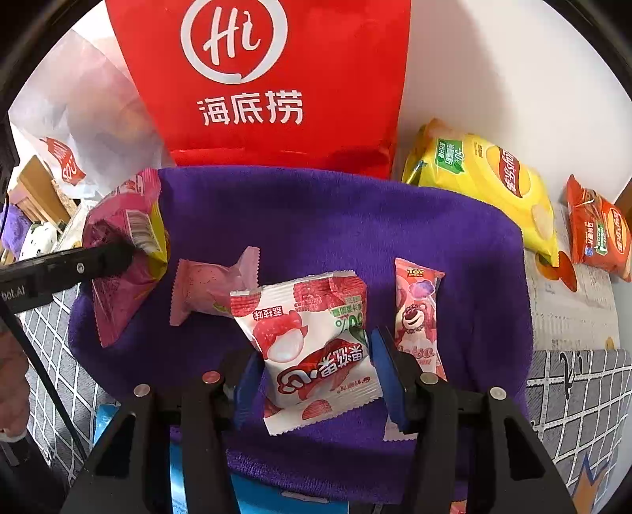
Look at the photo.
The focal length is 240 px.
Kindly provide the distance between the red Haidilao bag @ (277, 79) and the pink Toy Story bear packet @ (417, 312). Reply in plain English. The actual distance between the red Haidilao bag @ (277, 79) and the pink Toy Story bear packet @ (417, 312) is close to 17.4 cm.
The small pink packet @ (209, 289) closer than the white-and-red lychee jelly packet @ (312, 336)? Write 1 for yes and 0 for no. 0
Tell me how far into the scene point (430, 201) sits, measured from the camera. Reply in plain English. Point (430, 201) appears at a camera distance of 17.0 cm.
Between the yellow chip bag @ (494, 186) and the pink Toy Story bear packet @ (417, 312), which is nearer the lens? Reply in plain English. Comparing how far the pink Toy Story bear packet @ (417, 312) and the yellow chip bag @ (494, 186) are from the camera, the nearer is the pink Toy Story bear packet.
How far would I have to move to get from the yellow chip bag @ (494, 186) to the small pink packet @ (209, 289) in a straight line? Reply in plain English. As the crow flies, the yellow chip bag @ (494, 186) to the small pink packet @ (209, 289) is 24.4 cm.
